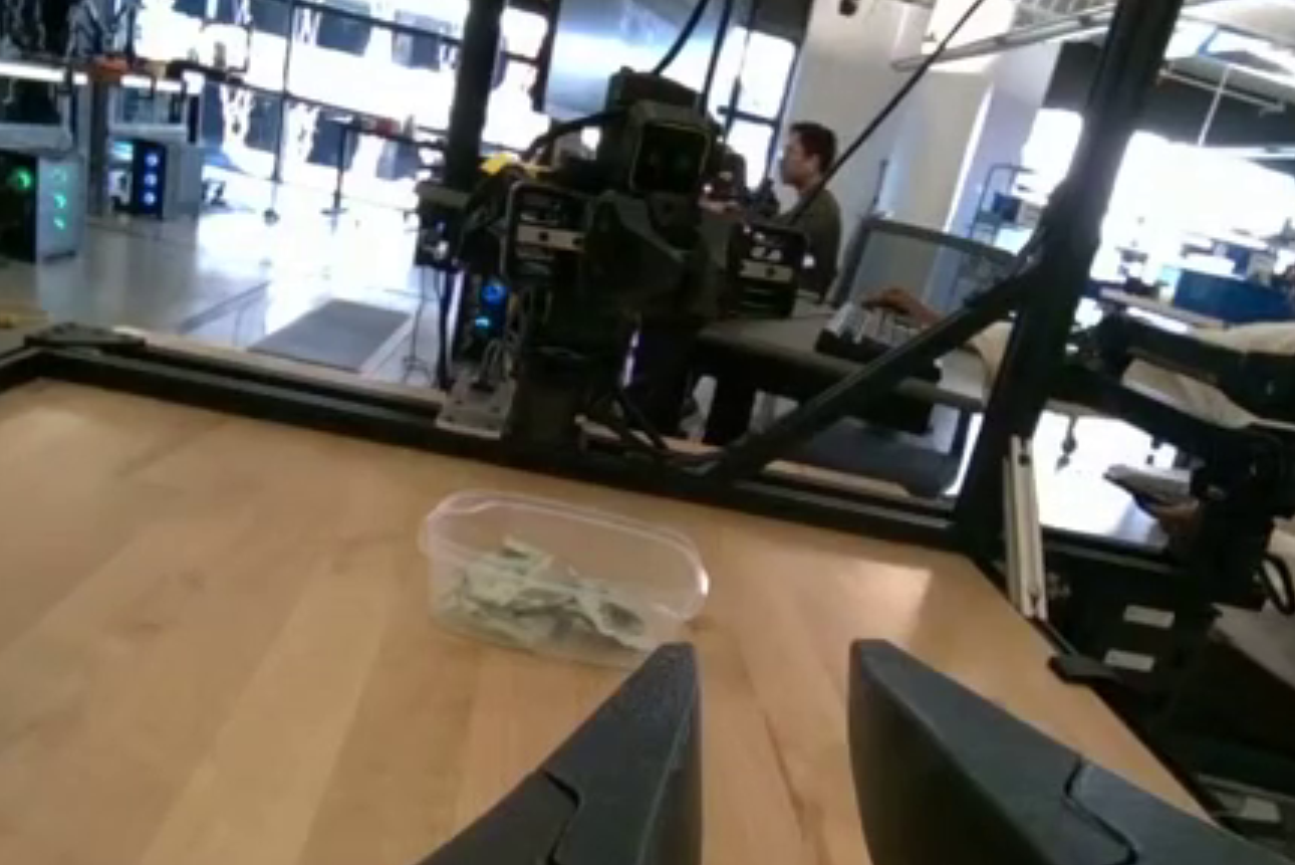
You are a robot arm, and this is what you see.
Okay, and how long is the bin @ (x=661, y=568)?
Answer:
Roughly 0.141 m
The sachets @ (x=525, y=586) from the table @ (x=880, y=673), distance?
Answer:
Roughly 0.395 m
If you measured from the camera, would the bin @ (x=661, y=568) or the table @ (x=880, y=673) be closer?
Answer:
The table
